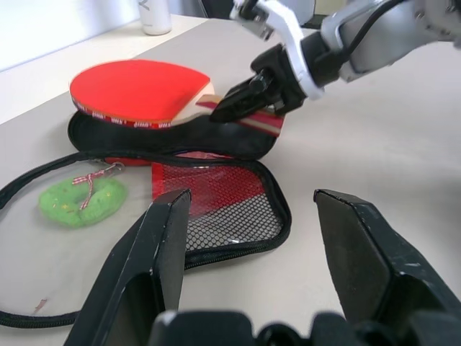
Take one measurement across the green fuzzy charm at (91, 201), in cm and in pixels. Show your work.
True size ≈ 7.9 cm
Endpoints: (39, 203), (123, 201)
Size in the image = sqrt((123 - 39)^2 + (203 - 201)^2) = 84 px
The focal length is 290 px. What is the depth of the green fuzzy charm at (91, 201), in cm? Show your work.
Depth = focal length * true size / size in the image = 290 * 7.9 / 84 = 27.3 cm
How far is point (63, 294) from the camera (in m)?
0.211
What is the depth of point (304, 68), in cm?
23.7
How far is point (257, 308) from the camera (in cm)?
20.0
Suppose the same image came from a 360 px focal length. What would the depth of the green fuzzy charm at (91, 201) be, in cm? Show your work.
Depth = focal length * true size / size in the image = 360 * 7.9 / 84 = 33.9 cm
